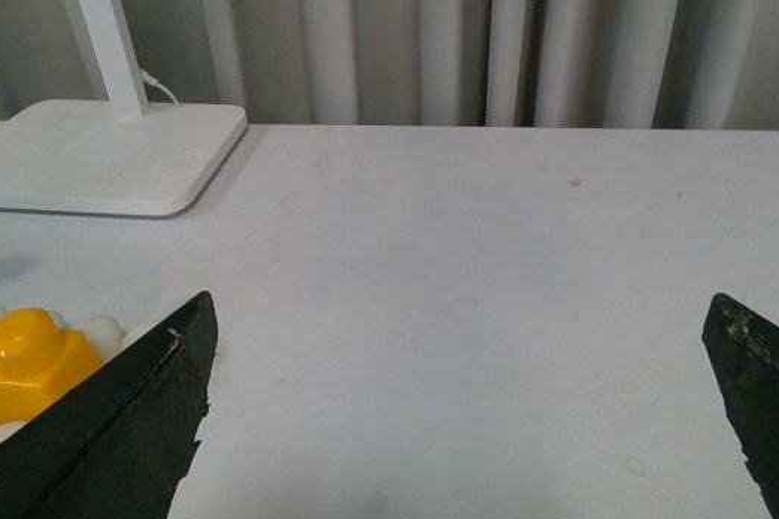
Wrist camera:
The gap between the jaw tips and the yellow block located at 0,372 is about twenty-two centimetres.
